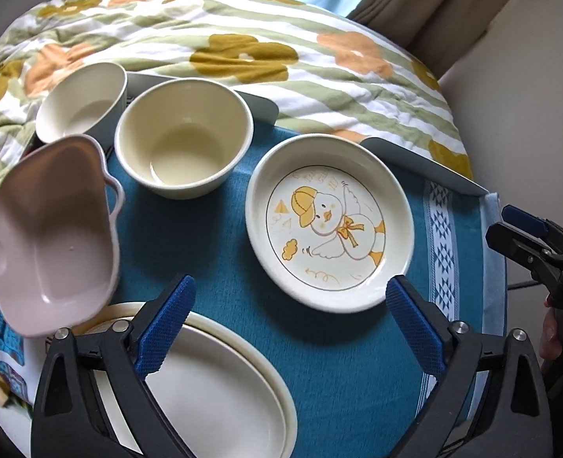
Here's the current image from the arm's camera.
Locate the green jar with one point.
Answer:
This image doesn't seem to have a green jar in it.
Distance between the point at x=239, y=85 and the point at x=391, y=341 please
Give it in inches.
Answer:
Roughly 22.9 inches in a straight line.
